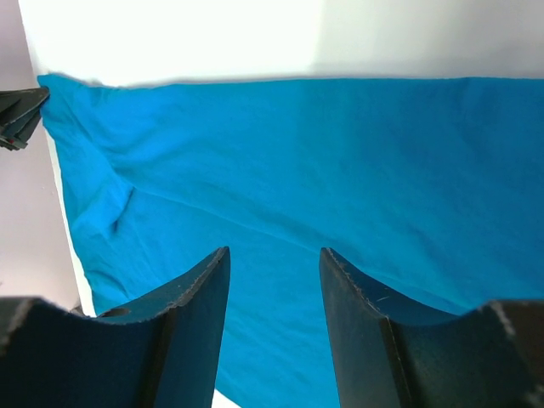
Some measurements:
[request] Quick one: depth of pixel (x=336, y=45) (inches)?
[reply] 7.5 in
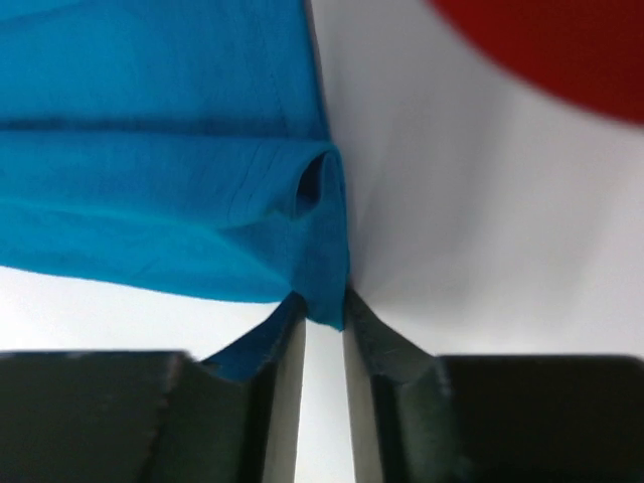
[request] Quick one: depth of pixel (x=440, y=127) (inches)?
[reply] 4.6 in
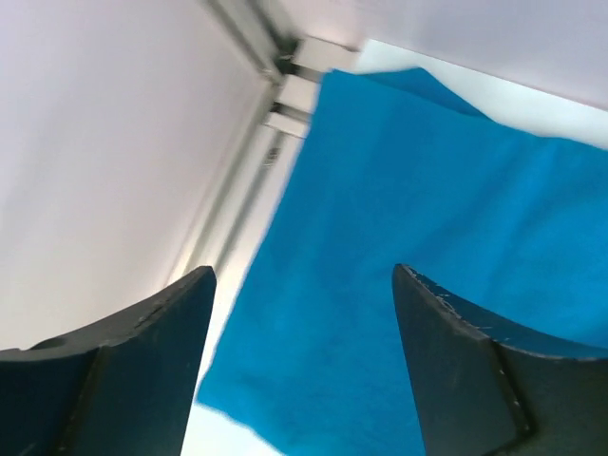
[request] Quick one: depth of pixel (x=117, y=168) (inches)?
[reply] 8.3 in
